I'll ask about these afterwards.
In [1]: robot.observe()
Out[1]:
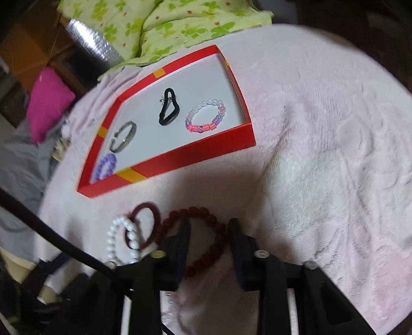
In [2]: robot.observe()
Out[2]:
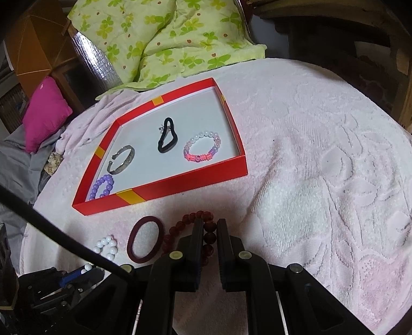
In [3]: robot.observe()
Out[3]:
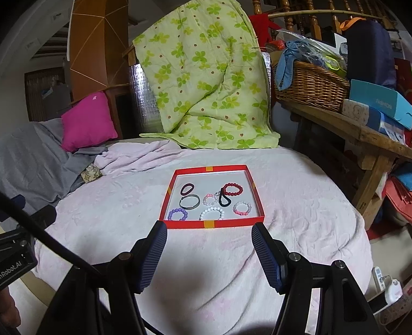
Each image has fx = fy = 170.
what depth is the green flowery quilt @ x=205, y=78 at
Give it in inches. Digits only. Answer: 37.0
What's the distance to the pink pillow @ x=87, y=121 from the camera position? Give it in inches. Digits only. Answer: 31.0
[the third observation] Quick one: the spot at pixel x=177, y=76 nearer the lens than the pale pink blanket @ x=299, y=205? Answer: No.
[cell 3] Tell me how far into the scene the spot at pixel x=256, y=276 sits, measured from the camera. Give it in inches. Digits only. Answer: 10.5
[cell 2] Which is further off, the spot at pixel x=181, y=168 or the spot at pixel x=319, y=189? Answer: spot at pixel x=181, y=168
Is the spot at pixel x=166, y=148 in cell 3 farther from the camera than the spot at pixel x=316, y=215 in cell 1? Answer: Yes.
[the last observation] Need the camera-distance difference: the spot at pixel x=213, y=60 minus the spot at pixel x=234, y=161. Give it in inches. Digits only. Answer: 7.7
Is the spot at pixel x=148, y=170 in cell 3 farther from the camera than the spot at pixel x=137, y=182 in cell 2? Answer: Yes.
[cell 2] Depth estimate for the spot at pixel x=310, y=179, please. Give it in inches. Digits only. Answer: 5.8
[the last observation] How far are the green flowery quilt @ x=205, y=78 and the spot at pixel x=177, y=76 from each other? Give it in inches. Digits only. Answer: 7.4
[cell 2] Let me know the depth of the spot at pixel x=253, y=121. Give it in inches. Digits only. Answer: 9.4
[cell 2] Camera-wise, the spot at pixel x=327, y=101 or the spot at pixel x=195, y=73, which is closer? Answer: spot at pixel x=327, y=101
